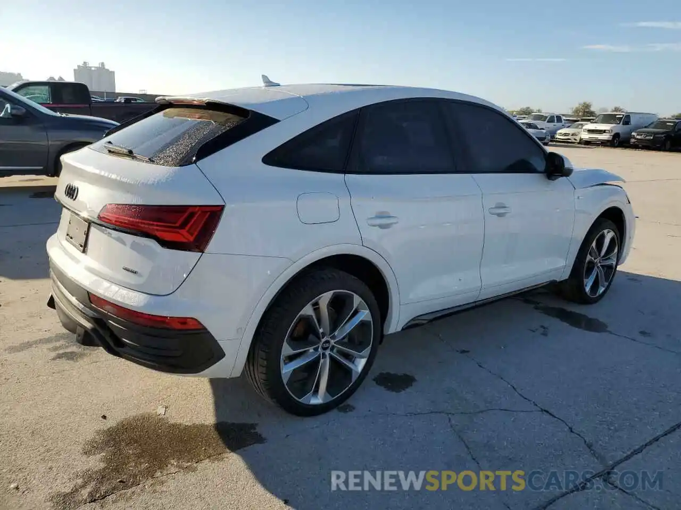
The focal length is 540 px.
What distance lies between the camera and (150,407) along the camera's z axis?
9.65 feet

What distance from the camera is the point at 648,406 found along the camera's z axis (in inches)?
124

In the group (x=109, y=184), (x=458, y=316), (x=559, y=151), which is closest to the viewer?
(x=109, y=184)

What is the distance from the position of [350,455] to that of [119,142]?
6.68 ft

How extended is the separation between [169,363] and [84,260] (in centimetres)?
69

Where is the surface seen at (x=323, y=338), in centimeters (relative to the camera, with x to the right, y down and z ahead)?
(-9, 44, 288)

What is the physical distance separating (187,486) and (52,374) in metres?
1.37

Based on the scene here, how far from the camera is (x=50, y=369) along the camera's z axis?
327cm

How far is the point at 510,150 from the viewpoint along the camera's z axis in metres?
3.84

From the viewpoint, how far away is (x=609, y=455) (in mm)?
2695

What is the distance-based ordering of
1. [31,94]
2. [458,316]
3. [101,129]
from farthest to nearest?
[31,94] → [101,129] → [458,316]

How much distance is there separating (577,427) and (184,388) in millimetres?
2201

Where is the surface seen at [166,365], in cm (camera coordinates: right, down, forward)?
(-78, 50, 245)

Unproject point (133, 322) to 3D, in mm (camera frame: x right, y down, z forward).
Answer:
(-909, 298, 2385)

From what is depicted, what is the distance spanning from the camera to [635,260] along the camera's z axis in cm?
627

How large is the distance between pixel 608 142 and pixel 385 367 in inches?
1180

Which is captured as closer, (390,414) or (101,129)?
(390,414)

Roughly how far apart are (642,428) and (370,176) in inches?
79.2

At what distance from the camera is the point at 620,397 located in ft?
10.6

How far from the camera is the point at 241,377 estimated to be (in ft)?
10.9

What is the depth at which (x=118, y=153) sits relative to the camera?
2.75 metres

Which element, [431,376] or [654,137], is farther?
[654,137]

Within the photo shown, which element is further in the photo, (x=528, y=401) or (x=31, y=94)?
(x=31, y=94)
